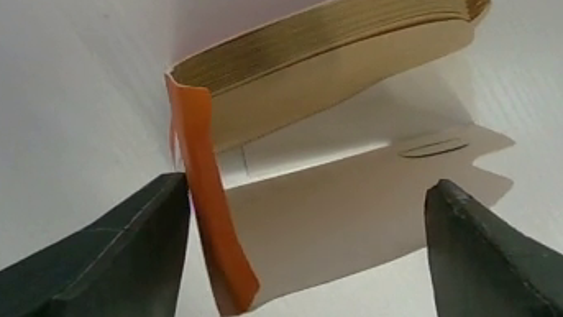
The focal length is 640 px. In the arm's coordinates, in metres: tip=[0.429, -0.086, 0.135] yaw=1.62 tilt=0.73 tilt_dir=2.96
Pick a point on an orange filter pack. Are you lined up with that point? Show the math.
Orange filter pack: at (205, 188)
Where the gripper would land if it went straight down: (253, 119)
Offset right in the picture ≈ -0.022 m
Offset up in the picture ≈ 0.007 m (as if seen from straight overhead; perspective puts the point's pixel below the landing spot)
Picture right, in the arm's axes = (cos(yaw), sin(yaw)) = (cos(1.62), sin(1.62)) = (-0.049, 0.999)
Picture up, in the arm's axes = (-sin(yaw), cos(yaw)) = (-0.999, -0.049)
Move = offset right × picture right + offset up × picture up = -0.022 × (-0.049, 0.999) + 0.007 × (-0.999, -0.049) = (-0.006, -0.022) m
New position = tip + move = (0.429, -0.086) + (-0.006, -0.022) = (0.423, -0.108) m
Distance to move = √((-0.006)² + (-0.022)²) = 0.023 m
Lined up (within 0.02 m)? 0.023 ≥ 0.02, so no
